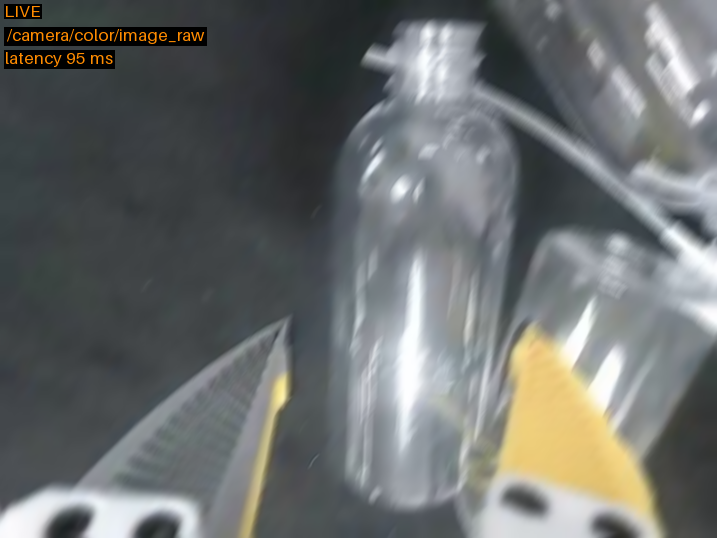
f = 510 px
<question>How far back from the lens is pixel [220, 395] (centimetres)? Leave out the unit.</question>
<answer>10.3</answer>
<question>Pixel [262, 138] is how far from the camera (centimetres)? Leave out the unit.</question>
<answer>14.0</answer>
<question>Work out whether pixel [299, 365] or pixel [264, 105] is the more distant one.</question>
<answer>pixel [299, 365]</answer>
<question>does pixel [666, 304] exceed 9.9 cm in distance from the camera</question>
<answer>yes</answer>
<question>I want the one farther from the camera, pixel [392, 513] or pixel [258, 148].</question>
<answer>pixel [392, 513]</answer>
